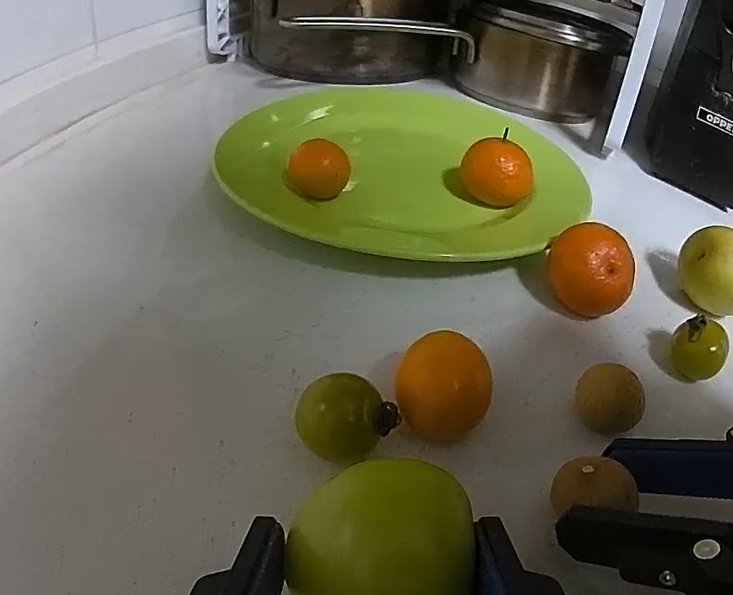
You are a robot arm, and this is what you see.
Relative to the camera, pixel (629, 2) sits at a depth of 33.3 cm.
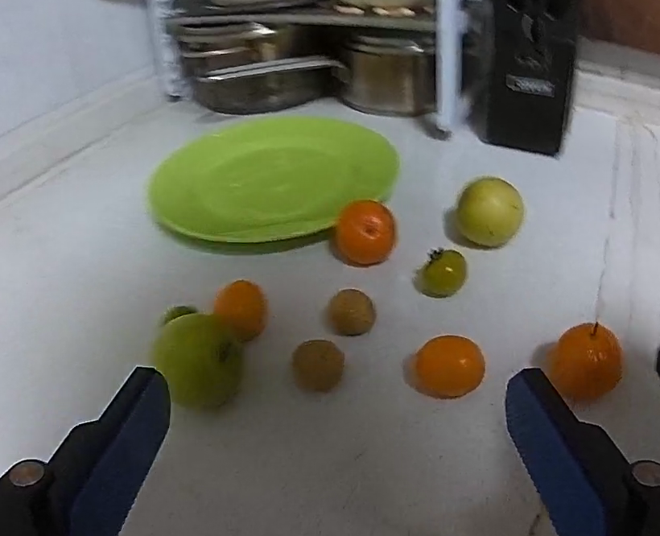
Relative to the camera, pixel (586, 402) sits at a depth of 23.6 cm.
